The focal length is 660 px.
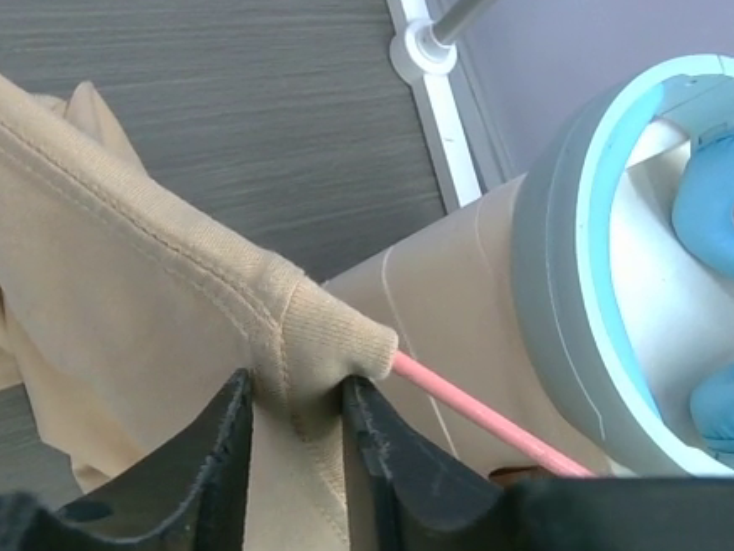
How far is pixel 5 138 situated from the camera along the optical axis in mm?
152

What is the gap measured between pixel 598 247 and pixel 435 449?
0.165m

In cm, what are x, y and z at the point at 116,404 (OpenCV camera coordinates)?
(-7.6, 3.9, 19.2)

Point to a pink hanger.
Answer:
(484, 410)

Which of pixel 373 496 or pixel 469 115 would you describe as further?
pixel 469 115

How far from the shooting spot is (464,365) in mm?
326

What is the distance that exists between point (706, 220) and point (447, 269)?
0.127 meters

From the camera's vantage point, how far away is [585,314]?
0.233m

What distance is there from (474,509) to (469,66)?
67.9 cm

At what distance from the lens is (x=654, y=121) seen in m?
0.320

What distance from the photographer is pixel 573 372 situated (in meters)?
0.242

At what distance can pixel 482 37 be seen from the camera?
2.395ft

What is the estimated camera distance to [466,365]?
0.325m

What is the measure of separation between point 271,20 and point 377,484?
0.540 m

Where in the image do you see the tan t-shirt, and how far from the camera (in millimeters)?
[99, 291], 167 millimeters

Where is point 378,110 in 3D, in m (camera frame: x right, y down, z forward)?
(0.010, -0.146, 0.596)

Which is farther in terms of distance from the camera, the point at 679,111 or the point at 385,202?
the point at 385,202

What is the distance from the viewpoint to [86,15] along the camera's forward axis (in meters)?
0.476

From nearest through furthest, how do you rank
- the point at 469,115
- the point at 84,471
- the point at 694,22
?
the point at 84,471, the point at 694,22, the point at 469,115
